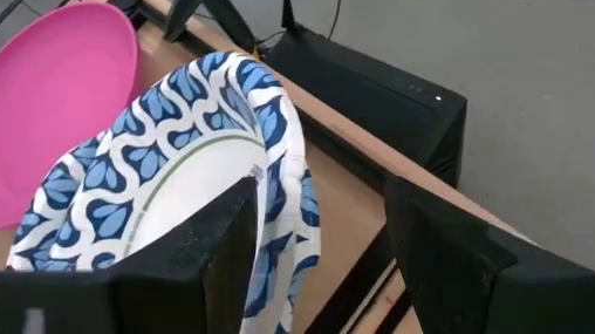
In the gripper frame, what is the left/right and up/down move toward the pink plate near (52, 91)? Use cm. left 21; down 3
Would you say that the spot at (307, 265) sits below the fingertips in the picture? yes
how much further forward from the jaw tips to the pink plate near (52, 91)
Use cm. 20
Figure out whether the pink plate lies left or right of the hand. left
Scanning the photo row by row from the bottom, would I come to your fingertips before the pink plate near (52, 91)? yes
